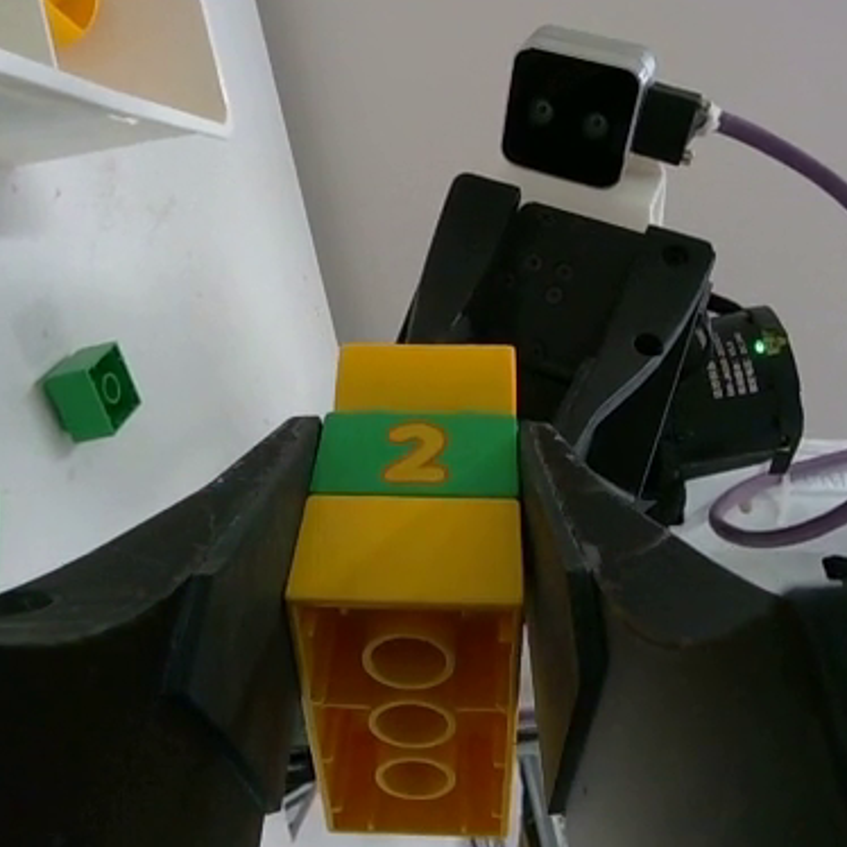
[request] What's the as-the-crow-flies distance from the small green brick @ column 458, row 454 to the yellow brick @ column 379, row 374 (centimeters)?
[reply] Around 2.4 centimeters
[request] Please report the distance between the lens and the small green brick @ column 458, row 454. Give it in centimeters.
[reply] Around 14.1 centimeters
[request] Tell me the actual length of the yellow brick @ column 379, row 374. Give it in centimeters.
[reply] Around 3.1 centimeters
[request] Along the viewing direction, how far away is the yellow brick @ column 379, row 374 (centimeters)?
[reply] Around 15.6 centimeters
